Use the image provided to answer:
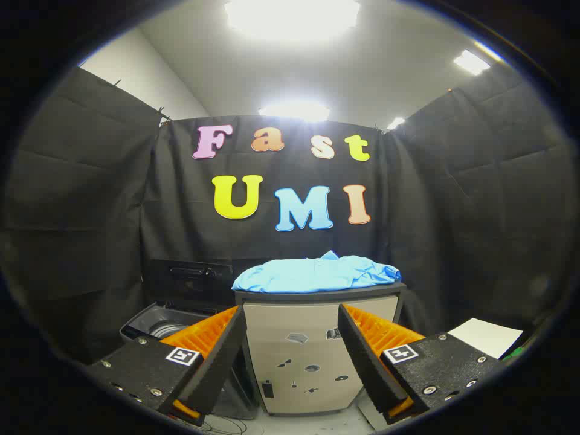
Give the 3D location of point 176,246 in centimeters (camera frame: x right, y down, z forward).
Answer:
(-69.4, 19.6, 105.2)

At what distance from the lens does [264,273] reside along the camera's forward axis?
474 millimetres

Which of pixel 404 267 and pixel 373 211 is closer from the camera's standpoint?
pixel 404 267

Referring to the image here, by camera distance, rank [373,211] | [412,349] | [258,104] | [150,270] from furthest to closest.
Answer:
1. [258,104]
2. [373,211]
3. [150,270]
4. [412,349]

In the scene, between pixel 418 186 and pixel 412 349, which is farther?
pixel 418 186

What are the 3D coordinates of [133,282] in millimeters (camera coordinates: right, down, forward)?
(-913, 414, 813)

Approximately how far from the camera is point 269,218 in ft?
4.001

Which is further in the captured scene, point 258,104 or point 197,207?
point 258,104

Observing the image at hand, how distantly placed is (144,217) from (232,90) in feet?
7.439

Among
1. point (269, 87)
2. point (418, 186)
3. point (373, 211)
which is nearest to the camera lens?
point (418, 186)

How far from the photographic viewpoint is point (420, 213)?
0.966 m

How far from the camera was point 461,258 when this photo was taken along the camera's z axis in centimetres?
66.7

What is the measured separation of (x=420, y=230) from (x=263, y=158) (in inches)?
43.50

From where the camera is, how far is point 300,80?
6.391 ft

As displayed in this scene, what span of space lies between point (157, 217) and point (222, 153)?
2.100ft

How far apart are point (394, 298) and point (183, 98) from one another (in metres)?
2.711

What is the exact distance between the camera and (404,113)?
240.1 centimetres

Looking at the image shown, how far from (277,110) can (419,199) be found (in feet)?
8.127

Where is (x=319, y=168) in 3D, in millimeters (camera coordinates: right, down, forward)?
(194, -379, 1278)

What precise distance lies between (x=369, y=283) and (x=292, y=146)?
117.4 centimetres

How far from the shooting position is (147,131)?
0.986 meters

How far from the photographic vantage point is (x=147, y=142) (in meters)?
1.006

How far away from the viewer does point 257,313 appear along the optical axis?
38.8 centimetres
